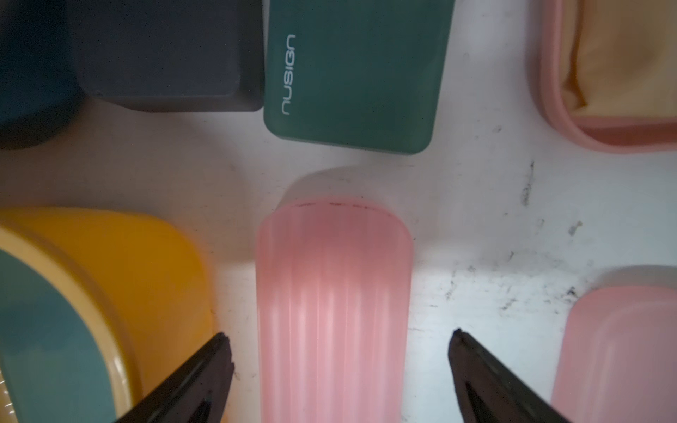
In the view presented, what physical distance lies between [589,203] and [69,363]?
0.867ft

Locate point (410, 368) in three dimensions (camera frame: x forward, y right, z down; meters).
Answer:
(0.140, 0.042, 0.088)

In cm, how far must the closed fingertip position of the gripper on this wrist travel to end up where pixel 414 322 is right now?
5.9

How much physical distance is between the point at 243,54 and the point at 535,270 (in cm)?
17.2

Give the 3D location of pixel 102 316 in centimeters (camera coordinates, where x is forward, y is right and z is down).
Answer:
(6.7, -6.7, 2.8)

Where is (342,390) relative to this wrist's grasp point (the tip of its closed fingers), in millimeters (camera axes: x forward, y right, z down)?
(32, 1, 40)

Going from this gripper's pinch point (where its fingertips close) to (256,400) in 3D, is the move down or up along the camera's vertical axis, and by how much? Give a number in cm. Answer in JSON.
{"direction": "down", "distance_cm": 6.0}

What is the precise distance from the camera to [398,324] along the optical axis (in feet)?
0.408

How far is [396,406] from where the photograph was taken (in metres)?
0.137

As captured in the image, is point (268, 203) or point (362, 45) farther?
point (268, 203)

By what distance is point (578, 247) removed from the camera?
12.4 centimetres

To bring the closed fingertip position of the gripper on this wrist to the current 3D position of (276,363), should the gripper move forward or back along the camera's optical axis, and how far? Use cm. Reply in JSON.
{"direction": "forward", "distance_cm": 3.2}

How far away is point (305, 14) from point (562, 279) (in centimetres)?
17.3

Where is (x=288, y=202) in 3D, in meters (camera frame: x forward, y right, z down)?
(0.127, -0.027, -0.003)

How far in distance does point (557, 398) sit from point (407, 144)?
16.9 cm

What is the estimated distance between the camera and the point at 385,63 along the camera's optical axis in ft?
0.298

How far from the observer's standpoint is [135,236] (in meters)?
0.097

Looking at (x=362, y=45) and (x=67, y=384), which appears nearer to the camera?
(x=362, y=45)

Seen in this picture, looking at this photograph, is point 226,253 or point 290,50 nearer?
point 290,50

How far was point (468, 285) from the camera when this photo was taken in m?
0.130

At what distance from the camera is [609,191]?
0.119m

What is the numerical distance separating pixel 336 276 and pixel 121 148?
12.9cm

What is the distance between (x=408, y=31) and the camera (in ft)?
0.292

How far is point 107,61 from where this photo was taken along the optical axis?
3.69 inches

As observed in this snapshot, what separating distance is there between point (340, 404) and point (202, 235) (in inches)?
4.50
